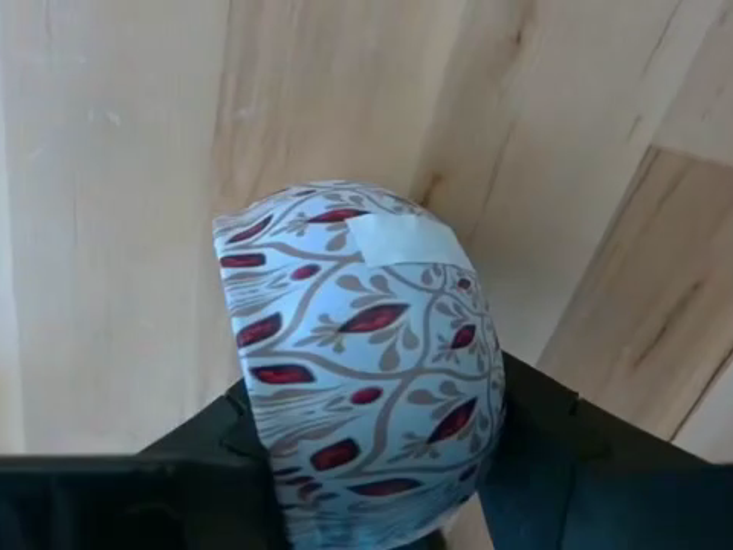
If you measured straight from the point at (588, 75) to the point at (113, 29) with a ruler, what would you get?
Roughly 0.095 meters
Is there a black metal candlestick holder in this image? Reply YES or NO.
NO
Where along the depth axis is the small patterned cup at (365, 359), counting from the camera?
Roughly 0.067 meters
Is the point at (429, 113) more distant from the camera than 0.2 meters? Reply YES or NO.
NO
